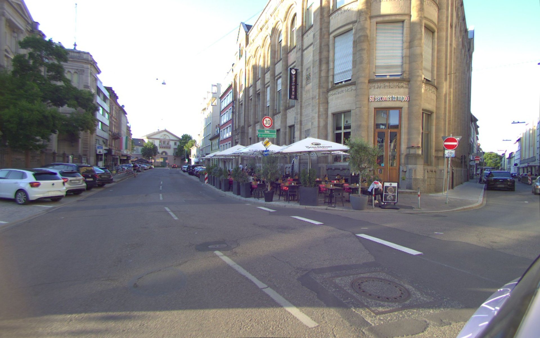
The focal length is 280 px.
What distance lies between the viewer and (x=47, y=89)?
24.6 m

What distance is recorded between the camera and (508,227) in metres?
7.96

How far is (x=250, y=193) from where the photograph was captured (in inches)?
590

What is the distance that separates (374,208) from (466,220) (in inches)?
126

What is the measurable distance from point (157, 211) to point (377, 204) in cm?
922

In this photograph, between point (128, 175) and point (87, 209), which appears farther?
point (128, 175)

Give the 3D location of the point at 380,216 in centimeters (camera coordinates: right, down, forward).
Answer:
(374, 160, 915)

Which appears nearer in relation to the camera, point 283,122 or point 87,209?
point 87,209

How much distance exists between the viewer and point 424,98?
1830cm

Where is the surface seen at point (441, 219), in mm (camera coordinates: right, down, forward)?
(5649, 1663, 9015)

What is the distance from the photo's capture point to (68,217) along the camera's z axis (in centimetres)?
912

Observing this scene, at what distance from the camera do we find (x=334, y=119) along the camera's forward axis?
20659 millimetres

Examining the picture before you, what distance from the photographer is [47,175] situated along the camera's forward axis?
12312 millimetres

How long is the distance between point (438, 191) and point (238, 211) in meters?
14.6

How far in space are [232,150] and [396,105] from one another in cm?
1114

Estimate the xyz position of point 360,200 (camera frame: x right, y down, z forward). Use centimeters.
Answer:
(385, 138, 1147)

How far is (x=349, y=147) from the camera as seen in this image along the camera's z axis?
12407mm

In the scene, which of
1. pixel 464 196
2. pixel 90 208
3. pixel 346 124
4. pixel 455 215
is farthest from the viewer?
pixel 346 124

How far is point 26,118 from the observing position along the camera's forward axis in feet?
66.2

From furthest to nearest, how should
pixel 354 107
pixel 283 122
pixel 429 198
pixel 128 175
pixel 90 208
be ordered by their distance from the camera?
pixel 128 175, pixel 283 122, pixel 354 107, pixel 429 198, pixel 90 208

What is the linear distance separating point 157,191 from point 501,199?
65.9 ft

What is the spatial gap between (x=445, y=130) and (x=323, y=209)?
1416 centimetres
